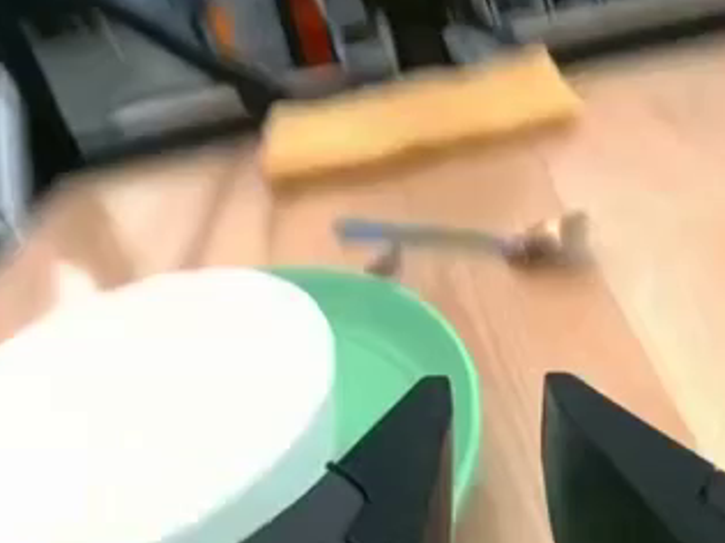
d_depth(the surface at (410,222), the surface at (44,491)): 24.5cm
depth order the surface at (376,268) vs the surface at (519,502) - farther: The surface at (376,268)
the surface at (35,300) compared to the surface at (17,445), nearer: The surface at (17,445)
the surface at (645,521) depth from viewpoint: 6.4cm
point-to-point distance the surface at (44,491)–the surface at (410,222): 29.4cm
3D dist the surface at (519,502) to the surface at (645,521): 21.5cm
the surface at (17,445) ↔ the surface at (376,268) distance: 22.7cm
